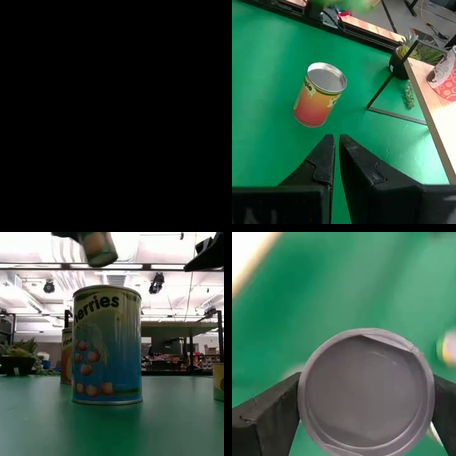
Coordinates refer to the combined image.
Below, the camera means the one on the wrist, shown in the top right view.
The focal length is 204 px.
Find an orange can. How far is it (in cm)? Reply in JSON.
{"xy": [319, 93], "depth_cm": 31.3}
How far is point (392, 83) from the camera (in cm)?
57.9
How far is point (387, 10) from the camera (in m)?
3.679
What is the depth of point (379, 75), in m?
0.583
